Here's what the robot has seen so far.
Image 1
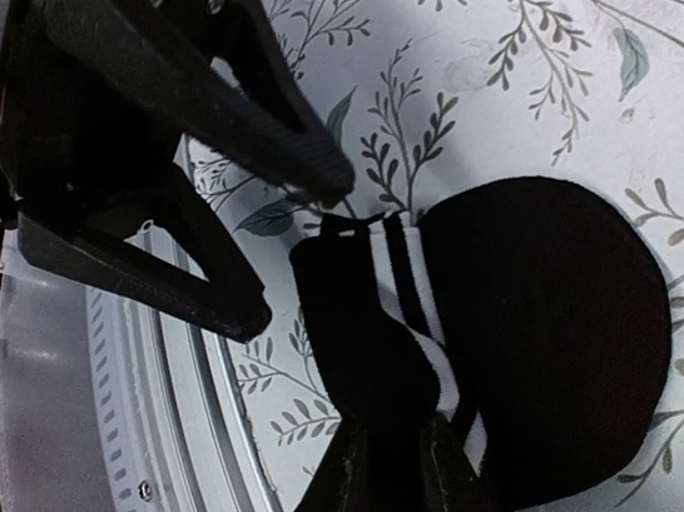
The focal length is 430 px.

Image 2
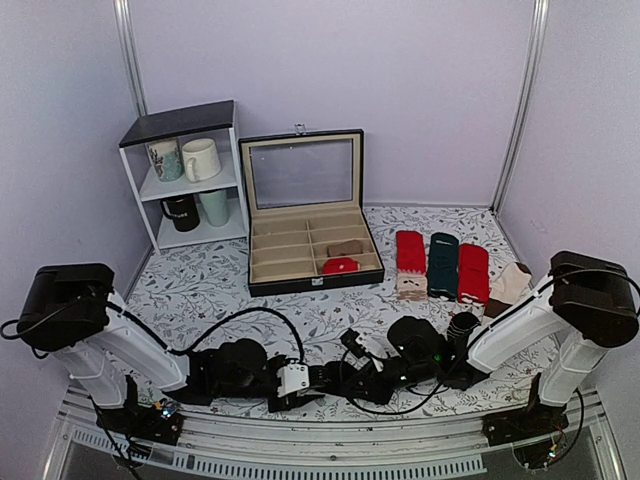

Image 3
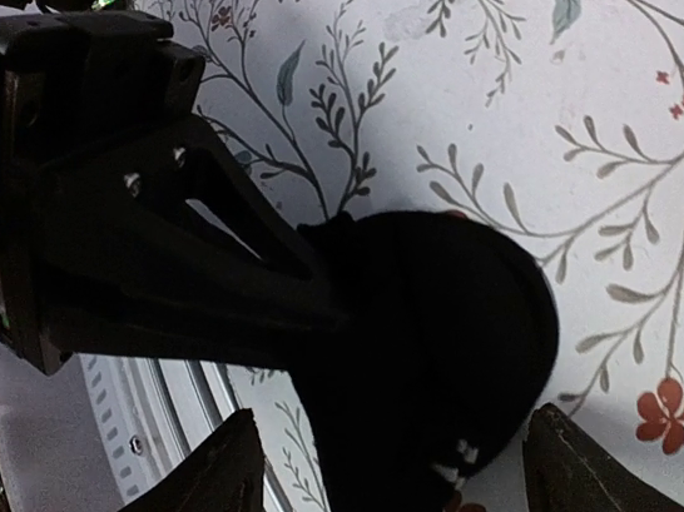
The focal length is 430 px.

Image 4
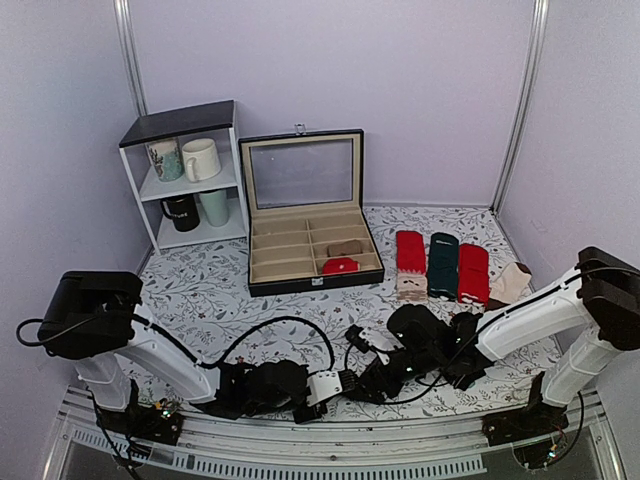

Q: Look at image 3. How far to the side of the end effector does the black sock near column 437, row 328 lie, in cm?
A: Right: 1.1 cm
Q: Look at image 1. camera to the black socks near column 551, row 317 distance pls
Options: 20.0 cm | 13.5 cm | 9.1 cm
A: 9.1 cm
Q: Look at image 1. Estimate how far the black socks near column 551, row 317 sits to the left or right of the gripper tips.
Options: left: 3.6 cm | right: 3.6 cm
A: right: 3.6 cm
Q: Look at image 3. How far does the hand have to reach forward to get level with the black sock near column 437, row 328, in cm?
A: 2.0 cm
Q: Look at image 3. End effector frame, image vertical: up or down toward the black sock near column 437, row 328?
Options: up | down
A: up
